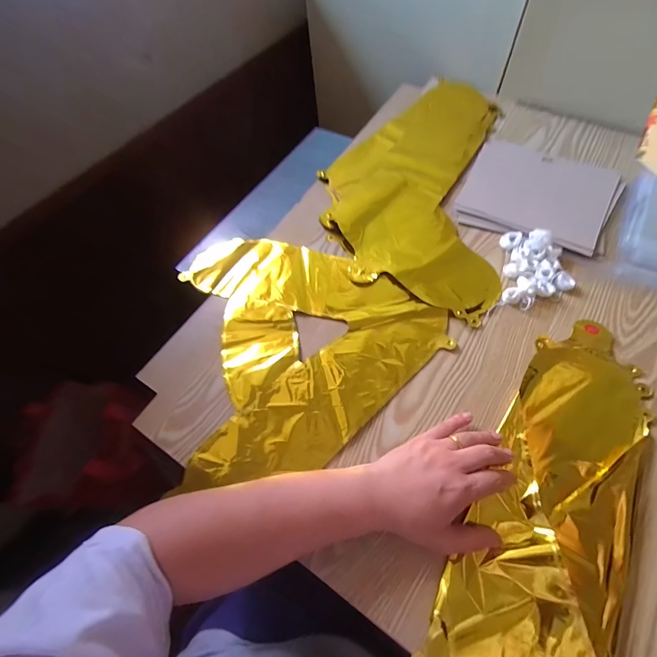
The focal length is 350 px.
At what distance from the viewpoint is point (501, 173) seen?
546mm

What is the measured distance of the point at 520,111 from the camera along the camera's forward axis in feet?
2.072

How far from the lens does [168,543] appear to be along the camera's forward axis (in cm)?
27.1

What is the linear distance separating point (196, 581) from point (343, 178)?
1.786 feet

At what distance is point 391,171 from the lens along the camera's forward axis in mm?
552

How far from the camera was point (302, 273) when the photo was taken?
0.487m

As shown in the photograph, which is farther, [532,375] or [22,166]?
[22,166]

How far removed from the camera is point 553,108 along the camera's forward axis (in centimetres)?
62.7

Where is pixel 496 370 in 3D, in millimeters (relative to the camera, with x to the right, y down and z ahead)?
(194, 49, 398)

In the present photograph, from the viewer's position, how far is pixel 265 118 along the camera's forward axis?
1.098 metres

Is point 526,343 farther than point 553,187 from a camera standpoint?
No

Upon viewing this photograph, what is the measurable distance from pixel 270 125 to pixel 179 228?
1.541ft

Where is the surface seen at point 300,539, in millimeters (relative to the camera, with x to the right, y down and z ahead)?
(-24, 179, 293)

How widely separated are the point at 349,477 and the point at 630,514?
26.2 cm

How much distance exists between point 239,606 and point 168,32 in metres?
1.189

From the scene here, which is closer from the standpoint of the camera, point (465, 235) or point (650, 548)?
point (650, 548)

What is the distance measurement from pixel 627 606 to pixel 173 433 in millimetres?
453

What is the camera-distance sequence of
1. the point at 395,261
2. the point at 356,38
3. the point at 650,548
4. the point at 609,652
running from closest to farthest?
the point at 609,652 < the point at 650,548 < the point at 395,261 < the point at 356,38

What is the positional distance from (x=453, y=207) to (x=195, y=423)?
467mm

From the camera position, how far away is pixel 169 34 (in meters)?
0.818

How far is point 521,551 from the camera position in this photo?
0.308 m

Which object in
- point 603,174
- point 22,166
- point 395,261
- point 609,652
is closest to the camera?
point 609,652

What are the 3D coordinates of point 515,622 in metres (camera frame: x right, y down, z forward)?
(0.156, 0.245, 0.288)
